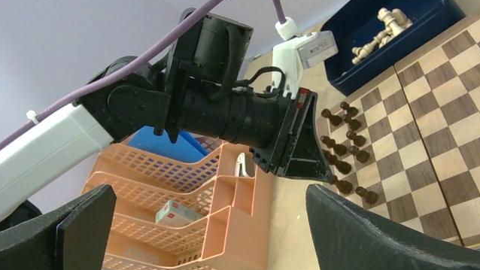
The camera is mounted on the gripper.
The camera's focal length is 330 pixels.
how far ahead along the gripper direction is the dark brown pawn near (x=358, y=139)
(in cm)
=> 21.7
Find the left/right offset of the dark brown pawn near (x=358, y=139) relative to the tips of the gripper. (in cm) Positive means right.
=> +20.1
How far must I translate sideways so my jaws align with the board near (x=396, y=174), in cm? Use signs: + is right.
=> +21.7
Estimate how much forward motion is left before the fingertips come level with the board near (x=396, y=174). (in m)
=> 0.142
